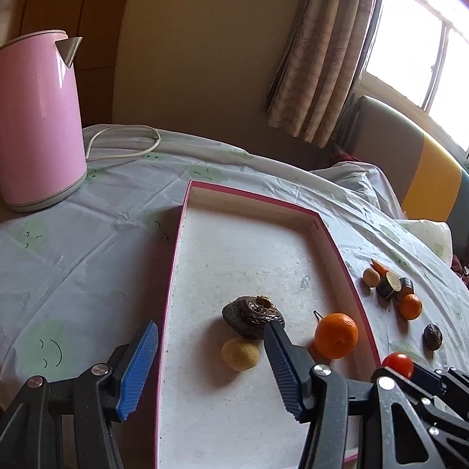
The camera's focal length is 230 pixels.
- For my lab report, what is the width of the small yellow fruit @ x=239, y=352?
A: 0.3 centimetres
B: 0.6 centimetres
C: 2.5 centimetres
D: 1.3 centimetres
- C: 2.5 centimetres
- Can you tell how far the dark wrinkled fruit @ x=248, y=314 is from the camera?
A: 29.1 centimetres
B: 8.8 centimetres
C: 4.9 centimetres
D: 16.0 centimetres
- D: 16.0 centimetres
